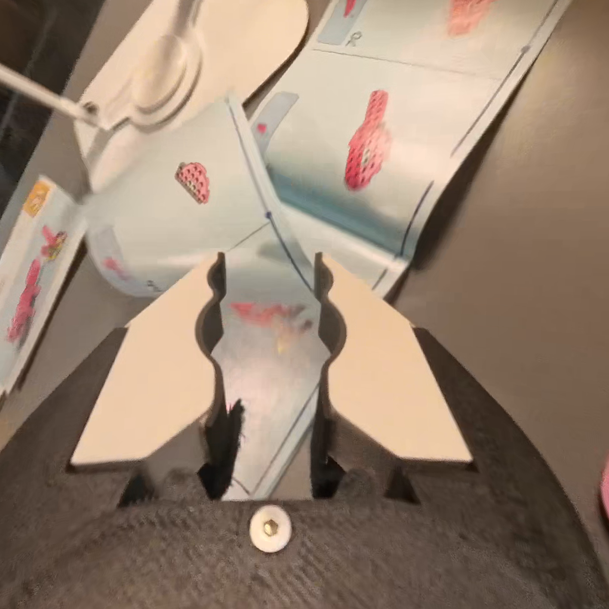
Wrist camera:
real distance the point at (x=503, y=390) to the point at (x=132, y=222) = 20.0 centimeters
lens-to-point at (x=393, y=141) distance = 17.1 centimeters
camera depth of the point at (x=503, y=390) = 15.7 centimeters
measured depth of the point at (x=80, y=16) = 166.0 centimeters
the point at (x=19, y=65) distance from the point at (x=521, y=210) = 280.9 centimeters
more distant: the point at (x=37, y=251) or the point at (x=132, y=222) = the point at (x=37, y=251)
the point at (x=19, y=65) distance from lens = 184.5 centimeters
